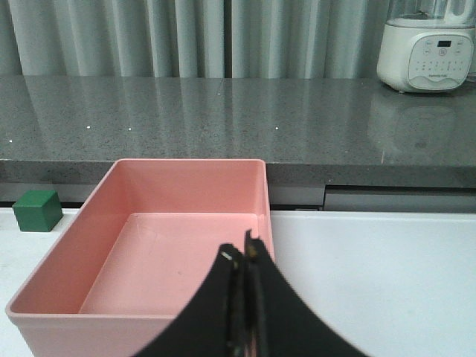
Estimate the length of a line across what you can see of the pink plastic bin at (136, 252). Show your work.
Physical size ≈ 38.0 cm
Edge pixels: (20, 331), (261, 161)
Size in pixels = √((261 − 20)² + (331 − 161)²) = 295 px
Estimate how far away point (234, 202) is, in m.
0.62
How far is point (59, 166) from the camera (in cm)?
61.2
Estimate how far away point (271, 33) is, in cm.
109.8
